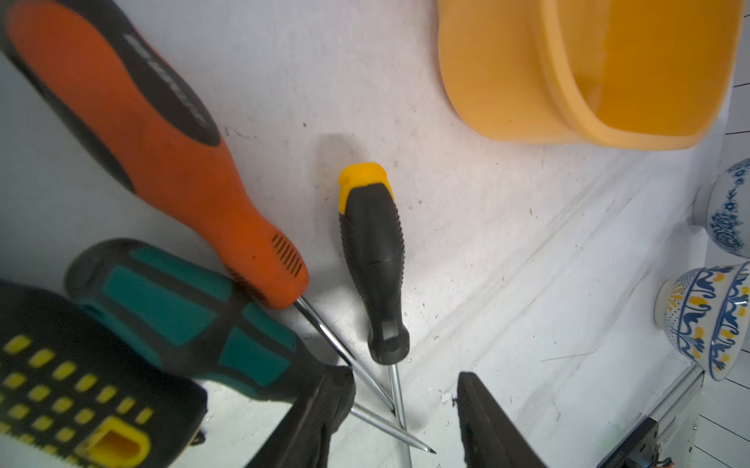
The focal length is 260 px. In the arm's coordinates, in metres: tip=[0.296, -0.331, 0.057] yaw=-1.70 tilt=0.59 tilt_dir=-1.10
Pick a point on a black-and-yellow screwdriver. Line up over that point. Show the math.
Black-and-yellow screwdriver: at (373, 259)
Where the gripper would land: (347, 333)
Offset right in the picture ≈ 0.003 m
Offset up in the picture ≈ 0.040 m
Picture right, in the arm's axes = (cos(yaw), sin(yaw)) = (cos(-1.70), sin(-1.70)) = (-0.129, -0.992)
Picture up, in the arm's axes = (-sin(yaw), cos(yaw)) = (0.992, -0.129)
Move = offset right × picture right + offset up × picture up = 0.003 × (-0.129, -0.992) + 0.040 × (0.992, -0.129) = (0.039, -0.008) m
Goal = tip + move = (0.296, -0.331) + (0.039, -0.008) = (0.335, -0.339) m
Length of the move = √(0.039² + (-0.008)²) = 0.040 m
Lined up already (within 0.02 m)? 0.040 ≥ 0.02, so no
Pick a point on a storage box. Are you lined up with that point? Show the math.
Storage box: at (508, 81)
Where the gripper would land: (347, 333)
Offset right in the picture ≈ 0.049 m
Offset up in the picture ≈ 0.101 m
Picture right, in the arm's axes = (cos(yaw), sin(yaw)) = (cos(-1.70), sin(-1.70)) = (-0.129, -0.992)
Picture up, in the arm's axes = (-sin(yaw), cos(yaw)) = (0.992, -0.129)
Move = offset right × picture right + offset up × picture up = 0.049 × (-0.129, -0.992) + 0.101 × (0.992, -0.129) = (0.094, -0.062) m
Goal = tip + move = (0.296, -0.331) + (0.094, -0.062) = (0.390, -0.393) m
Length of the move = √(0.094² + (-0.062)²) = 0.113 m
Lined up (within 0.02 m)? 0.113 ≥ 0.02, so no
